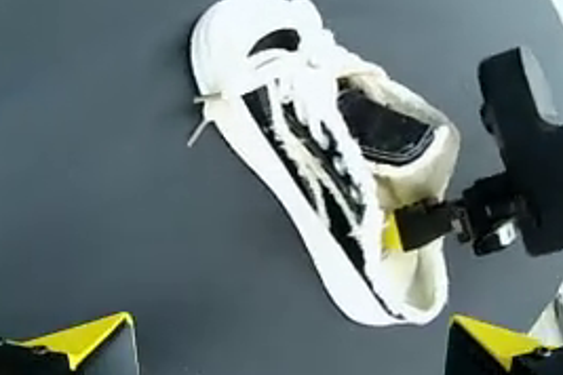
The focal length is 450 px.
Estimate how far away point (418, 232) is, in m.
0.265
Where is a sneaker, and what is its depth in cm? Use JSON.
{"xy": [342, 144], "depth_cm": 23.4}
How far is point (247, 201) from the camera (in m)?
0.298
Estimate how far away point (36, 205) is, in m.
0.234
